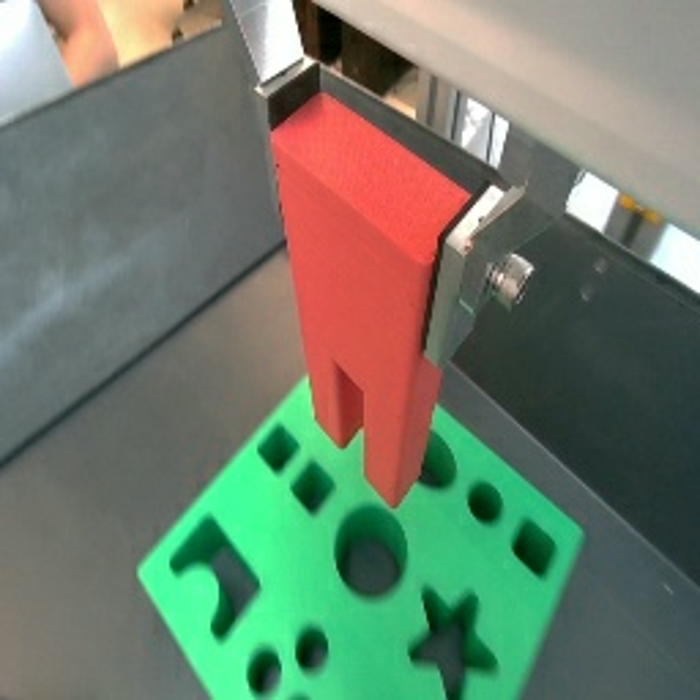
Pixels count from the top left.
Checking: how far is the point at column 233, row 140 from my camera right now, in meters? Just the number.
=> 0.524
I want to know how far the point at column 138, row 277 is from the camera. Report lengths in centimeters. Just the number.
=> 45.9
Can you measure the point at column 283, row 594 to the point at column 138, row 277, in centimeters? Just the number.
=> 30.8
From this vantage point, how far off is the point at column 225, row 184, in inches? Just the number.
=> 20.3
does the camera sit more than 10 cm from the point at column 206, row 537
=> Yes
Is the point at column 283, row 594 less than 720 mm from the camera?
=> Yes
